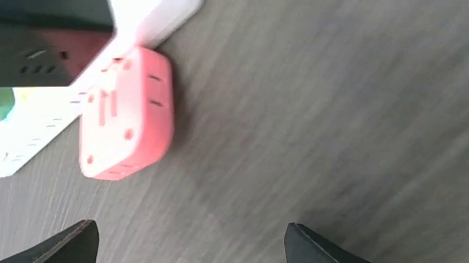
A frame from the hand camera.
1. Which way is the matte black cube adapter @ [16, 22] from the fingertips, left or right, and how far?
left 2.6 inches
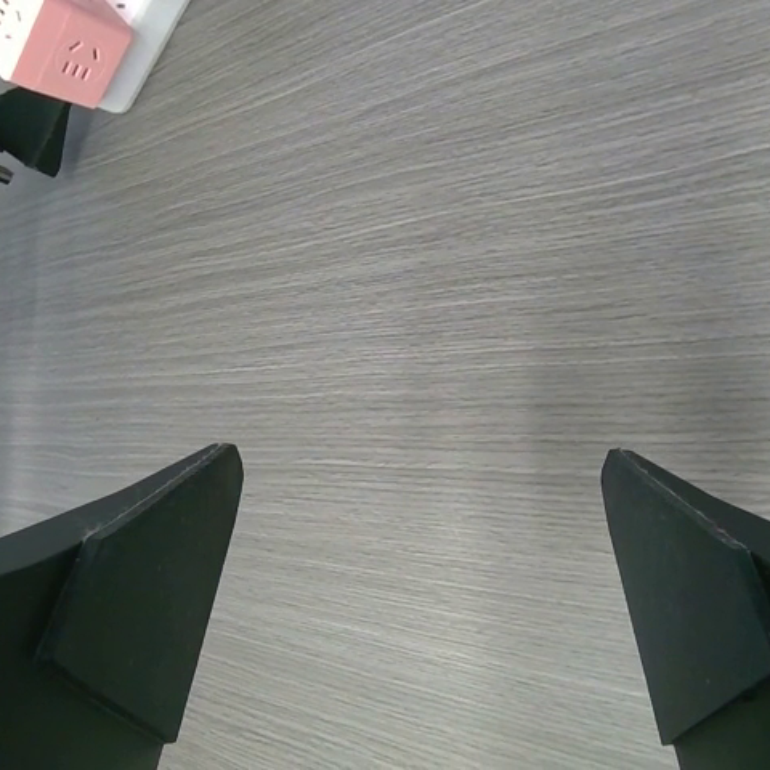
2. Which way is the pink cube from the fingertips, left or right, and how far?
left 8.7 inches
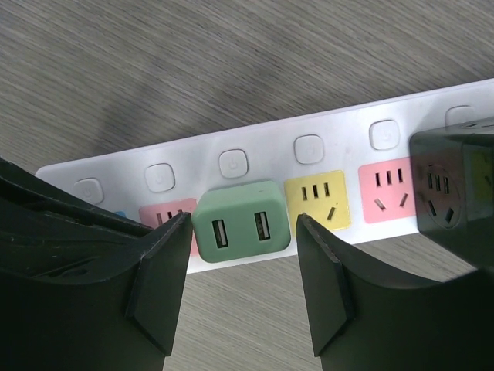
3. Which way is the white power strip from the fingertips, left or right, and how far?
right 2.3 inches
